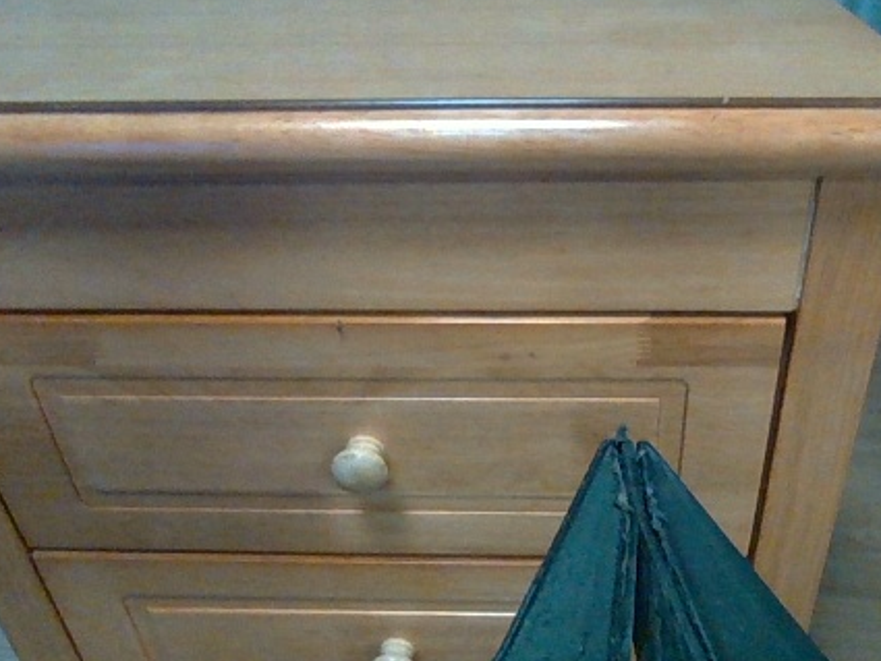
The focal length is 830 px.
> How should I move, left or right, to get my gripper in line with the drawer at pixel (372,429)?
Left.
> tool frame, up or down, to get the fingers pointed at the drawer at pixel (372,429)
Down.
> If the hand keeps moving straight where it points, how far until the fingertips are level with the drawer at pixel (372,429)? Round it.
~8 inches.
